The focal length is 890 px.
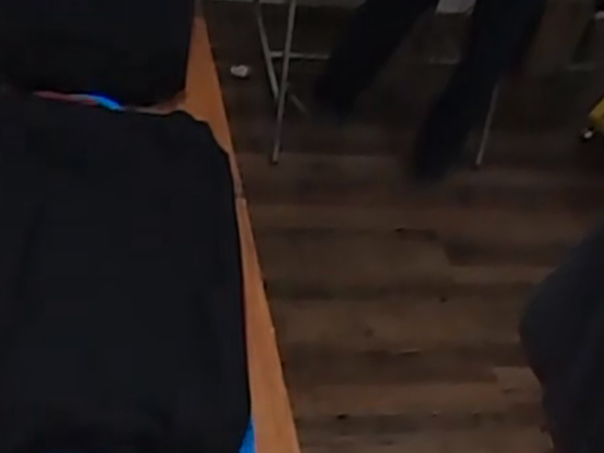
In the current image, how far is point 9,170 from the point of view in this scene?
100.8cm

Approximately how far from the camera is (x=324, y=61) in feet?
8.478

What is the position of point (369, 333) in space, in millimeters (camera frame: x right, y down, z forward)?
(153, 246, 2047)

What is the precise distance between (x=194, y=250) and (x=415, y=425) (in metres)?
1.035

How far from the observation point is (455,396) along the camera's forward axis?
1.977 meters

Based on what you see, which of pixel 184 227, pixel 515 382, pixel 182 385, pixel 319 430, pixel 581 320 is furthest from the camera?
pixel 515 382

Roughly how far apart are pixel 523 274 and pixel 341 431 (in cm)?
69.4

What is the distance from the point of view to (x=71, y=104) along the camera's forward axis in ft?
3.557

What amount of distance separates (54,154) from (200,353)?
1.063ft

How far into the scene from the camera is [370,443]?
183.4 centimetres

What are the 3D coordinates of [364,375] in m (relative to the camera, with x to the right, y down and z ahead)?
(0.136, 0.325, 1.952)

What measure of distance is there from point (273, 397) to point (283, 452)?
0.060 metres

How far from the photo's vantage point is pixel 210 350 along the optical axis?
0.898 m

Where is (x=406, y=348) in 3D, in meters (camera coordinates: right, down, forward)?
(0.236, 0.278, 2.042)

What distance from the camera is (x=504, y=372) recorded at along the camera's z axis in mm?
2052

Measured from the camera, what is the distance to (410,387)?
197.2 centimetres

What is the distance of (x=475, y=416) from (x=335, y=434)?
1.077ft

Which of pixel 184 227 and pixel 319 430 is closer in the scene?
pixel 184 227

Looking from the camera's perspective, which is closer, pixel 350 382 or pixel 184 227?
pixel 184 227

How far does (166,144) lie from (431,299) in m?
1.225

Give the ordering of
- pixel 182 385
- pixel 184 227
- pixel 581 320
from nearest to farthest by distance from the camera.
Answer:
pixel 581 320, pixel 182 385, pixel 184 227

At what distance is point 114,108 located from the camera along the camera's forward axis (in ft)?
3.607
